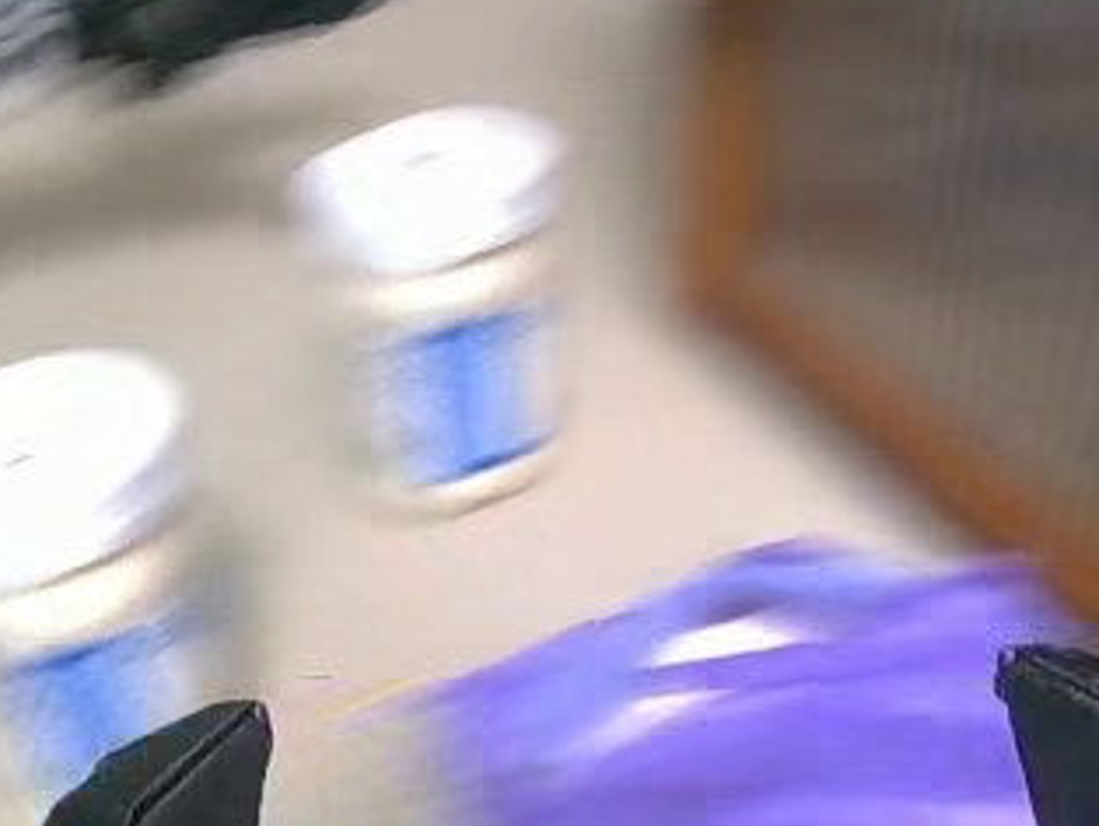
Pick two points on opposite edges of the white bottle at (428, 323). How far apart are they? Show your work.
Actual span ≈ 11.0 cm
Opposite edges: (428, 113), (428, 509)
Span in the image = 509 - 113 = 396 px
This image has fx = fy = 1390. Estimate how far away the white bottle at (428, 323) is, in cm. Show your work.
Distance = focal length * actual span / span in the image = 1390 * 11.0 / 396 = 38.6 cm
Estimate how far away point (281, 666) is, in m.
0.34
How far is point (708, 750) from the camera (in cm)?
25.9
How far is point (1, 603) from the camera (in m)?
0.29
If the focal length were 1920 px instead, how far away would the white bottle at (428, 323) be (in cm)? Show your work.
Distance = focal length * actual span / span in the image = 1920 * 11.0 / 396 = 53.3 cm
